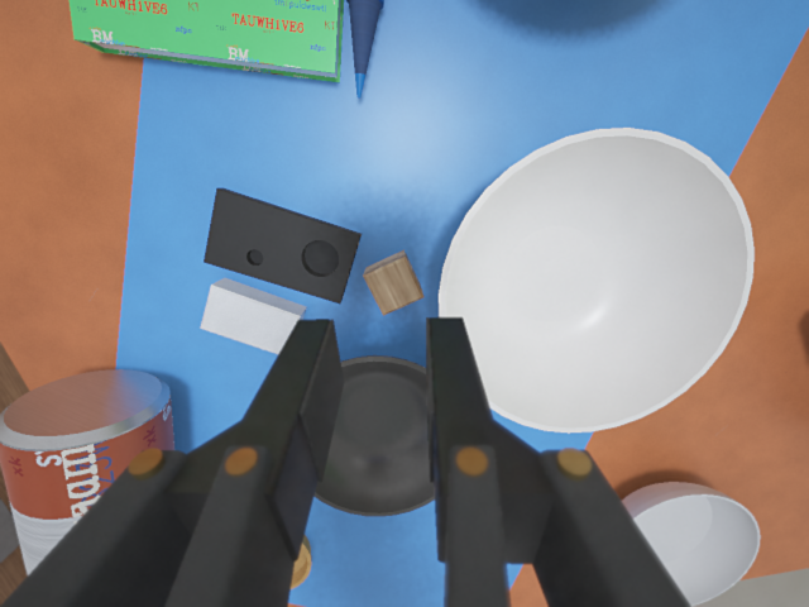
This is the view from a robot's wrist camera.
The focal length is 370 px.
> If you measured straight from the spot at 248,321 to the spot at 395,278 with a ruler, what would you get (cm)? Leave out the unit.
8.8
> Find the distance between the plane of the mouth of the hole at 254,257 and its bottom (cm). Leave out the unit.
0.6
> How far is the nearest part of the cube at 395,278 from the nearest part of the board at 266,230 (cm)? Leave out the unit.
0.8
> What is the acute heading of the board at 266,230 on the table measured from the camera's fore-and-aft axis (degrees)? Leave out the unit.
67
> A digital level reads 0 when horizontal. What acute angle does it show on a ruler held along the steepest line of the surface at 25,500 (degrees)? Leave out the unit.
12
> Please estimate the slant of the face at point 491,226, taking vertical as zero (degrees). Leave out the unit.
45
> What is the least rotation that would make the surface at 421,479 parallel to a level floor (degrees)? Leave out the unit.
58
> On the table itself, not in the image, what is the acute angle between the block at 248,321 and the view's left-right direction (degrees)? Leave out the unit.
22
